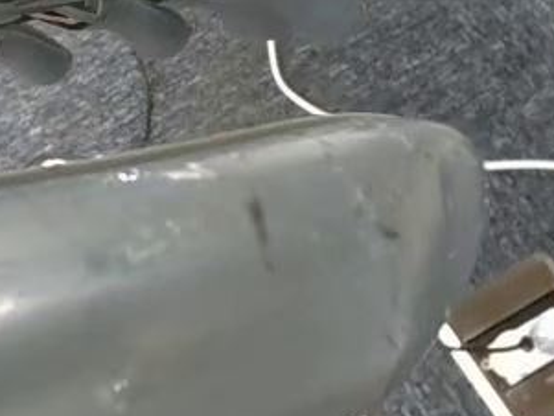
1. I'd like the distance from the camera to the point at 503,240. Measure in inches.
Around 29.6in.
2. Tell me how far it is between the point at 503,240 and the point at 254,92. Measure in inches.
Close to 11.0in.
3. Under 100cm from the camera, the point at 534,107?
Yes
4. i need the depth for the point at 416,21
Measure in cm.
Close to 84.0cm.
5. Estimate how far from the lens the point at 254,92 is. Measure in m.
Maybe 0.826m.
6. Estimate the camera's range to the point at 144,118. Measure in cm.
82.1cm or so.
